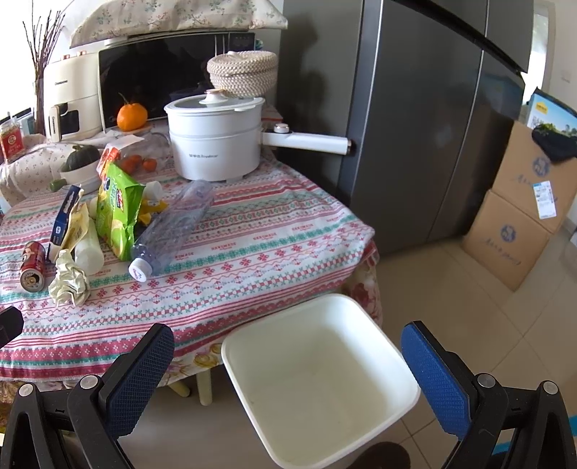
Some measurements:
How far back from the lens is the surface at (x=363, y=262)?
about 45.0 cm
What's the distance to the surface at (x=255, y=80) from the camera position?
about 50.0 cm
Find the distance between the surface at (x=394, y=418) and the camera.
about 24.7 cm
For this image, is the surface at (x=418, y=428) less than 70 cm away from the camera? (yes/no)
yes
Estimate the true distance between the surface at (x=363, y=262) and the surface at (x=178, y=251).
about 32.0 cm
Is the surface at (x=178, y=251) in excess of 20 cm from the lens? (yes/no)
yes
